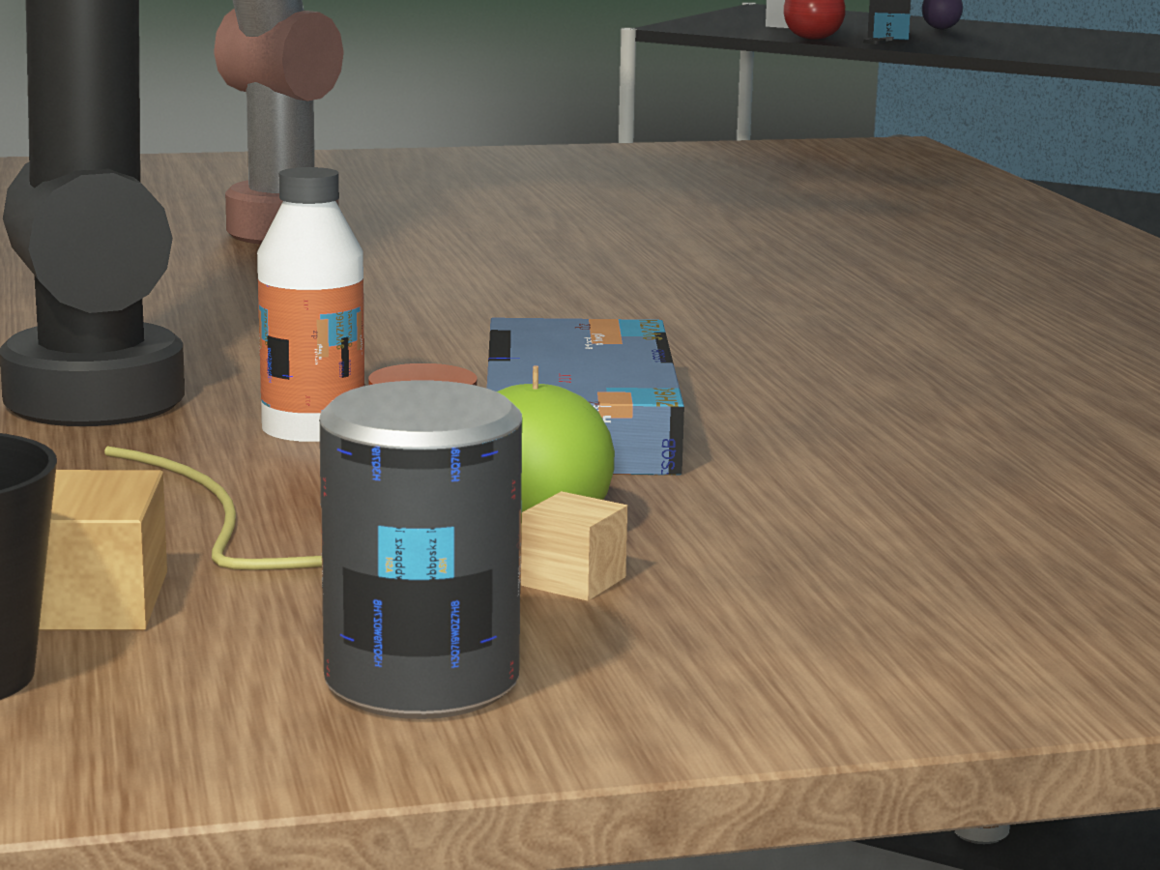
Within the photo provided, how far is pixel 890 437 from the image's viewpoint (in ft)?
3.719

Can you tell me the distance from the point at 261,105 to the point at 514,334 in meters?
0.440

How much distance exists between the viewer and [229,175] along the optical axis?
179.5cm

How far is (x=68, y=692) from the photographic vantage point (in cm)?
80.8

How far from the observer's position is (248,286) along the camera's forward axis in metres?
1.424

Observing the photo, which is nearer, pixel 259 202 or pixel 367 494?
pixel 367 494

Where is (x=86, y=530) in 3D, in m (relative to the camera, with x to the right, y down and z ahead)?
(-0.194, 0.037, 0.851)

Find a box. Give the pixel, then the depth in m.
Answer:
(603,375), 1.103 m

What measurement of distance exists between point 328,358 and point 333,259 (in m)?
0.051

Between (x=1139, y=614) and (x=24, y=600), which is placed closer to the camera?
(x=24, y=600)

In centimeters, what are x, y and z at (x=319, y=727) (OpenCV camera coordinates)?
(-9.4, 10.6, 78.3)

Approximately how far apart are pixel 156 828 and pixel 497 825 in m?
0.114

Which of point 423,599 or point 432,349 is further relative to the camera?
point 432,349

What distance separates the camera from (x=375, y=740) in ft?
2.537

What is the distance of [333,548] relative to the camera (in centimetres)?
78.5

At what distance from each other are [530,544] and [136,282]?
31.6 cm

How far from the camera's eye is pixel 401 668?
781mm

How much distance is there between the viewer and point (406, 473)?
759mm
